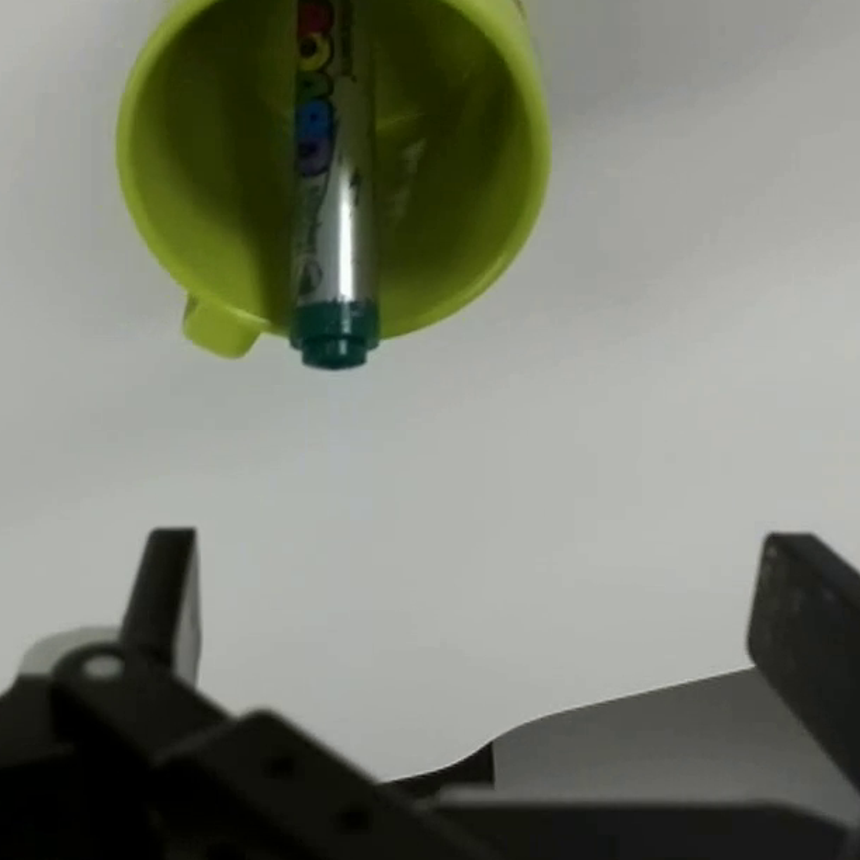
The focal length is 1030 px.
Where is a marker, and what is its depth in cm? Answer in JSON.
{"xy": [335, 330], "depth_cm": 21.7}
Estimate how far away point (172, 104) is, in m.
0.231
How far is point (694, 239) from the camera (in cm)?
32.3
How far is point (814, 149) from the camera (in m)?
0.299
